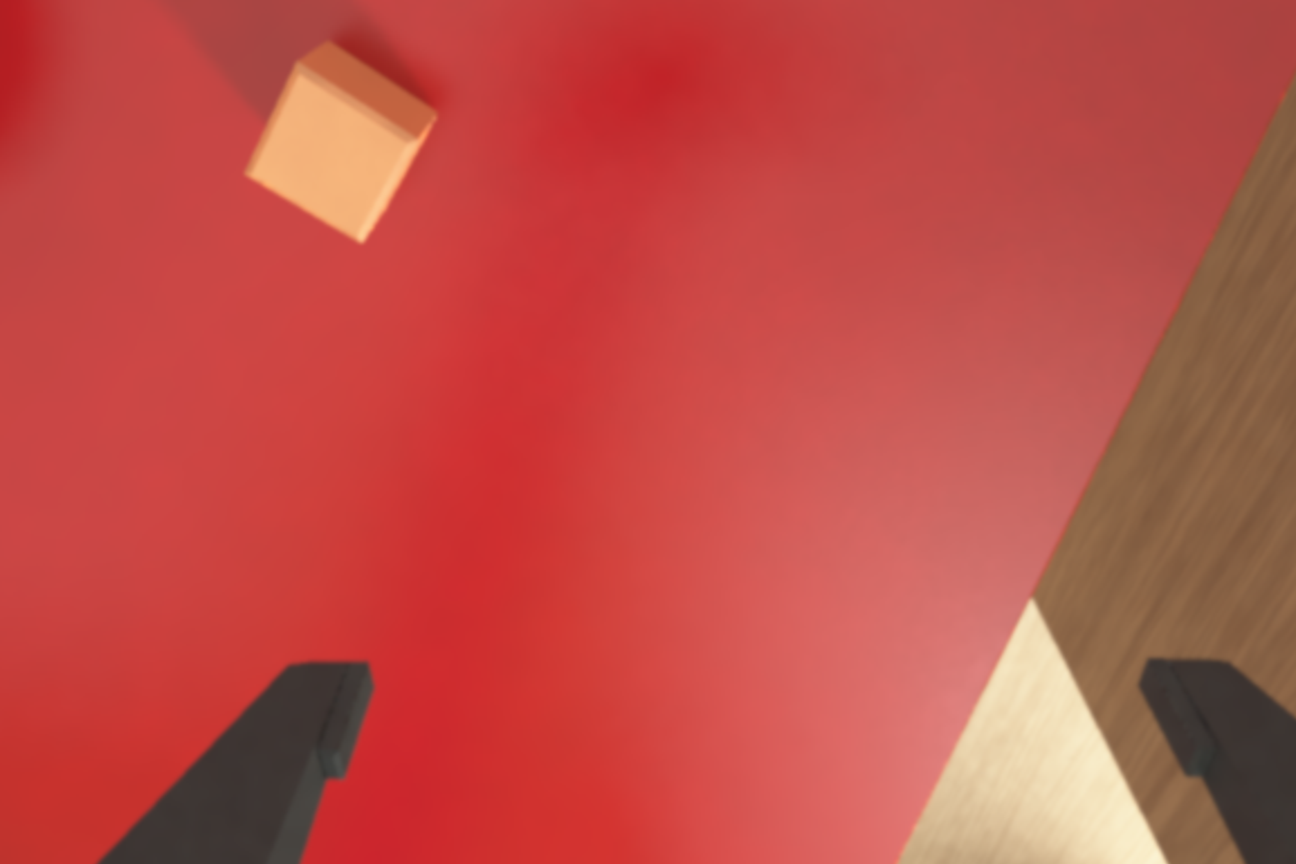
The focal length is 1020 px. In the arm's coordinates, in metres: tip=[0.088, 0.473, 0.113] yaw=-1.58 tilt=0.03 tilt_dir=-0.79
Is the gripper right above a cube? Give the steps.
Cube: at (340, 140)
Where the gripper would land: (700, 263)
Gap right in the picture ≈ -0.069 m
Gap up in the picture ≈ 0.034 m
Picture right, in the arm's axes = (cos(yaw), sin(yaw)) = (cos(-1.58), sin(-1.58)) = (-0.009, -1.000)
Picture up, in the arm's axes = (-sin(yaw), cos(yaw)) = (1.000, -0.009)
Move = gap right × picture right + gap up × picture up = -0.069 × (-0.009, -1.000) + 0.034 × (1.000, -0.009) = (0.035, 0.069) m
New position = tip + move = (0.088, 0.473) + (0.035, 0.069) = (0.123, 0.542) m
Distance to move = √(0.035² + 0.069²) = 0.077 m
Lined up (within 0.02 m)? 0.077 ≥ 0.02, so no
